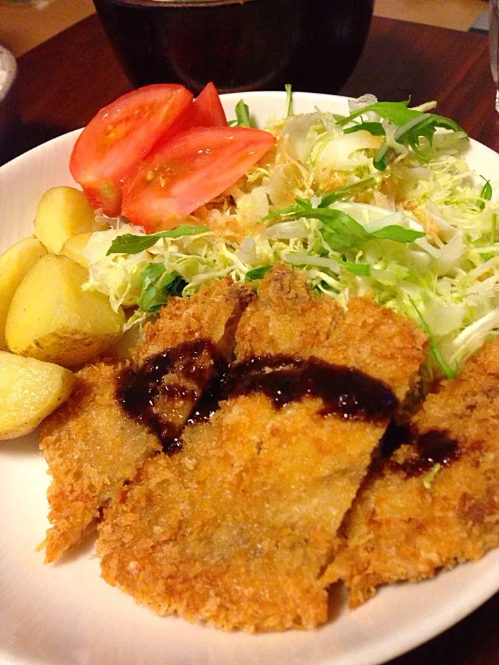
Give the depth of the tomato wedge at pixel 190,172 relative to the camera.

33.8 cm

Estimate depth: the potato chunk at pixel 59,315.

30.0 cm

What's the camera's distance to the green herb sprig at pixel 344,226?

30.4 cm

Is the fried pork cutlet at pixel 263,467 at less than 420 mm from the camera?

yes

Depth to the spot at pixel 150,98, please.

35.6 cm

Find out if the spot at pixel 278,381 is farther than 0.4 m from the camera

no

